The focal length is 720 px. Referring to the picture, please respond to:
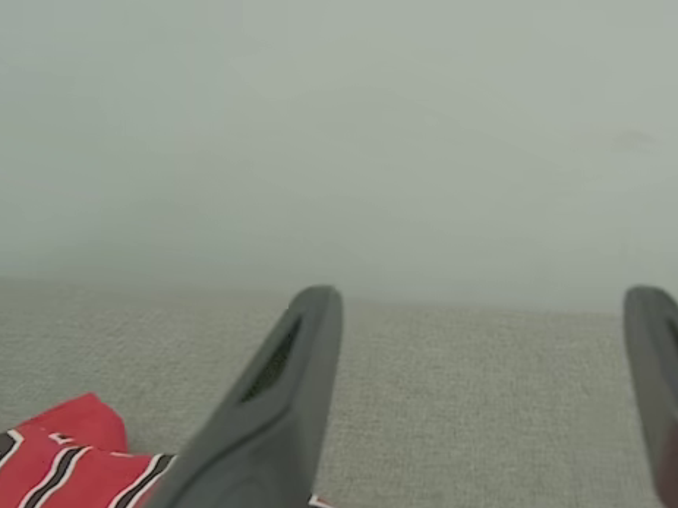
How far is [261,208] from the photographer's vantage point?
0.679m

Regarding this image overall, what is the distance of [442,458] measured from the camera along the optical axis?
33.4 centimetres

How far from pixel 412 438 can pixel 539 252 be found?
0.335 metres

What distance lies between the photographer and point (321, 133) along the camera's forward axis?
634 mm

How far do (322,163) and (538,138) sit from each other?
0.189 metres

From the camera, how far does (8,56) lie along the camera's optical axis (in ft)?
2.199

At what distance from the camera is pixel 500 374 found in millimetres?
395

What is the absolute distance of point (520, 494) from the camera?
311 mm

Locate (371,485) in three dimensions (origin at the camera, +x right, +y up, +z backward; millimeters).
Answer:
(15, -104, -322)

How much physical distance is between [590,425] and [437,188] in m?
0.320

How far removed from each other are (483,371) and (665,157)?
297 mm

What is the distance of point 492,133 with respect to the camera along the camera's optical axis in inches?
23.57

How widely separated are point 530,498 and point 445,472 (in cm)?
4.1

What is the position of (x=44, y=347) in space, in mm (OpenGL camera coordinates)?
(-166, -54, -446)

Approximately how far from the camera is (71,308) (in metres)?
0.496

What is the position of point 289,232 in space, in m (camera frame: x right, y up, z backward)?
(-0.043, 0.020, -0.683)

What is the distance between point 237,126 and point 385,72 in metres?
0.140

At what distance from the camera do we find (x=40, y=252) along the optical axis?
75.3 centimetres
